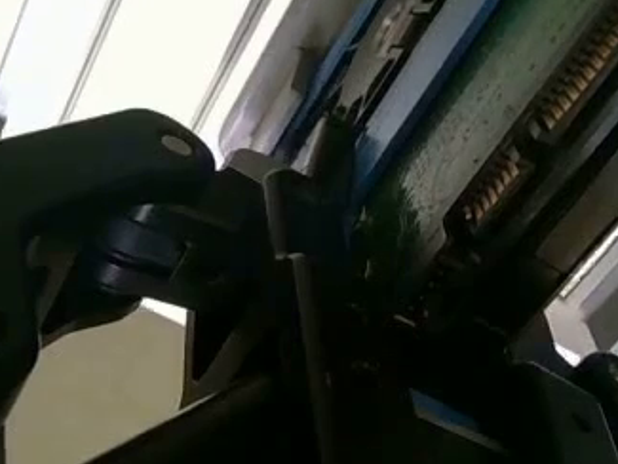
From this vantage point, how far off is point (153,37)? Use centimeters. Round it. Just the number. 25
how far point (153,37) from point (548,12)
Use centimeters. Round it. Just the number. 17
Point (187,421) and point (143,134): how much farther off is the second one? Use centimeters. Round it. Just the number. 3
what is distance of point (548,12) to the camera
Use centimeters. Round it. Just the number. 10
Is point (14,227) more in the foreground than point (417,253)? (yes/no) yes
